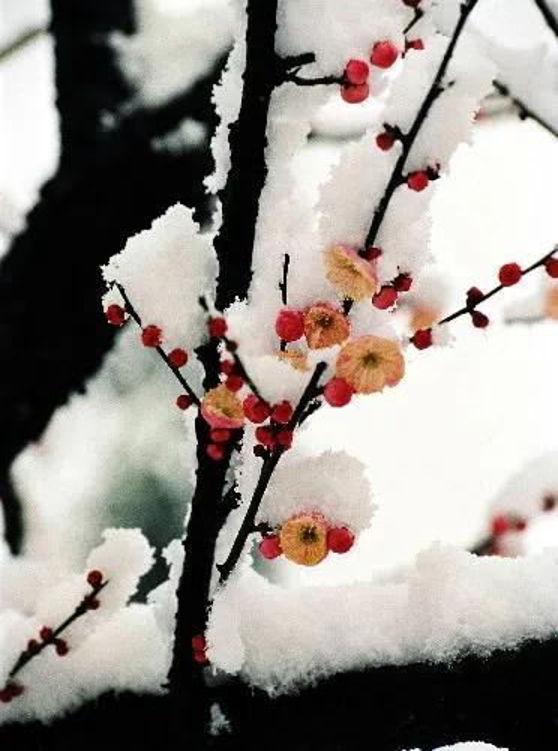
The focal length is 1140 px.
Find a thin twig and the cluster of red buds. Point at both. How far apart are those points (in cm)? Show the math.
Thin twig: pixel (267, 476), depth ≈ 40.8 cm
Cluster of red buds: pixel (363, 71), depth ≈ 38.9 cm
Difference across the image ≈ 14.4 cm
Depth difference = 40.8 - 38.9 = 1.9 cm
Straight-line distance = √(difference across the image² + depth difference²) = √(14.4² + 1.9²) = 14.5 cm
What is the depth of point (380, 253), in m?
0.408
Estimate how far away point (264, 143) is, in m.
0.399
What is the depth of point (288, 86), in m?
0.401
